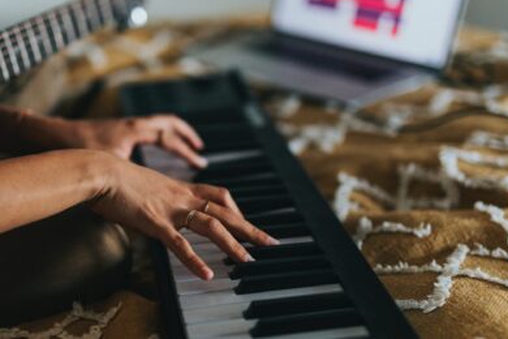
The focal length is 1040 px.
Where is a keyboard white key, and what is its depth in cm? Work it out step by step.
Pixel: (250, 297)
Opposite edges: (179, 301), (341, 288)
Size in pixels = sqrt((341 - 179)^2 + (301 - 288)^2) = 163 px
True size: about 15.6 cm
Distance from the camera = focal length * true size / size in pixels = 1040 * 15.6 / 163 = 99.5 cm
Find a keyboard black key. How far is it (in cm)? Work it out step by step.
Pixel: (297, 305)
Opposite edges: (244, 312), (349, 299)
Size in pixels = sqrt((349 - 244)^2 + (312 - 299)^2) = 106 px
True size: about 10.0 cm
Distance from the camera = focal length * true size / size in pixels = 1040 * 10.0 / 106 = 98.1 cm
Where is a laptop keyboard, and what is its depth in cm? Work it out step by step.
Pixel: (317, 58)
Opposite edges: (249, 43), (392, 72)
Size in pixels = sqrt((392 - 249)^2 + (72 - 43)^2) = 146 px
True size: about 23.9 cm
Distance from the camera = focal length * true size / size in pixels = 1040 * 23.9 / 146 = 170.2 cm
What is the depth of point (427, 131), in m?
1.424
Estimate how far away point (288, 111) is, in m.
1.548
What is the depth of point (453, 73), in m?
1.641
